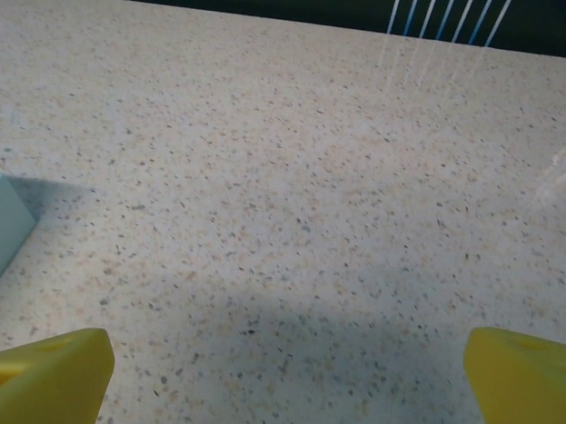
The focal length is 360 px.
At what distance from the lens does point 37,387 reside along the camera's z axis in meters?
0.07

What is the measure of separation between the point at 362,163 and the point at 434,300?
0.10m

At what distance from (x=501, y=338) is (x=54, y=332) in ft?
0.59

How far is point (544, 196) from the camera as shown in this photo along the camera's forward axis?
0.24 m

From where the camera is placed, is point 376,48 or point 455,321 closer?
point 455,321

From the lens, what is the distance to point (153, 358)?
16.0 cm

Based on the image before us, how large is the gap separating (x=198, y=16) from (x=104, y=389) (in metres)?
0.39

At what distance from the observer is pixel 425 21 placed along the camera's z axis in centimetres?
39.0

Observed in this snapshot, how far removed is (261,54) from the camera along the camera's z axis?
0.34m

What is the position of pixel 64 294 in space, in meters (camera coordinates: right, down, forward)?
(-0.109, 0.041, 0.176)

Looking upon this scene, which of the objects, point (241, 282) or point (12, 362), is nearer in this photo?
point (12, 362)

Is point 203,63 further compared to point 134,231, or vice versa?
point 203,63

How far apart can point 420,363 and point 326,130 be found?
0.17m

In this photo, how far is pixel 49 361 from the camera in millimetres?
73

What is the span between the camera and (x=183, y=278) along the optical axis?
186mm

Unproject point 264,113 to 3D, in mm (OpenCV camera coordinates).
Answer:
(-14, -77, 280)

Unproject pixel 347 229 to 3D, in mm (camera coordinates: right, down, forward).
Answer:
(38, 10, 213)

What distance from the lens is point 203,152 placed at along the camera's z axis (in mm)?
247

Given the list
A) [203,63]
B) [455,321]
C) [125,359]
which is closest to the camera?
[125,359]

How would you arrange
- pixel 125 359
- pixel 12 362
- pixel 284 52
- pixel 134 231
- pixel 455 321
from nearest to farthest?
pixel 12 362 < pixel 125 359 < pixel 455 321 < pixel 134 231 < pixel 284 52

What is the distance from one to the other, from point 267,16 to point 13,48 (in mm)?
259

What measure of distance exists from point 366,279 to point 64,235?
170mm

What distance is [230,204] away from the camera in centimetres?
22.0
